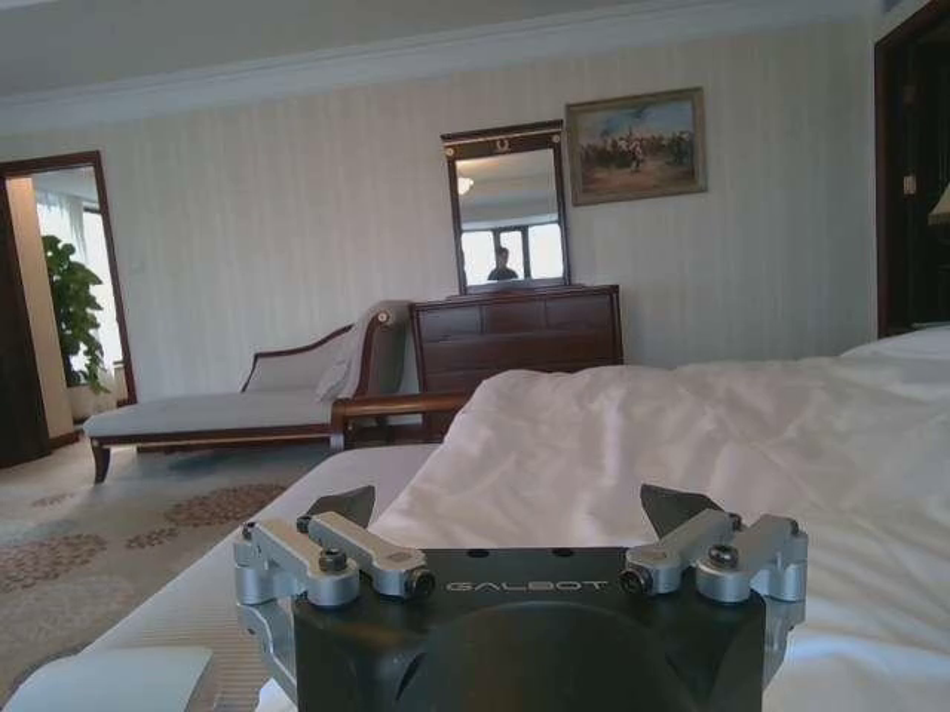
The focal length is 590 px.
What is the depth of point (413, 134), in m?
3.67
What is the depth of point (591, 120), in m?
3.54
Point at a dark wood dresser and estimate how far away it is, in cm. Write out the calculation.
Location: (472, 337)
Endpoints: (416, 349), (620, 326)
Apparent span = sqrt((620 - 416)^2 + (349 - 326)^2) = 205 px
Real span ≈ 114.2 cm
Depth = focal length * real span / apparent span = 590 * 114.2 / 205 = 328.7 cm
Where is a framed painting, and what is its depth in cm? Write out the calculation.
Location: (634, 147)
Endpoints: (569, 154), (704, 139)
Apparent span = sqrt((704 - 569)^2 + (154 - 139)^2) = 136 px
Real span ≈ 80.9 cm
Depth = focal length * real span / apparent span = 590 * 80.9 / 136 = 351.0 cm
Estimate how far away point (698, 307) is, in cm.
360.2
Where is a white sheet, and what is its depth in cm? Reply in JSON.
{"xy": [833, 444], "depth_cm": 79.1}
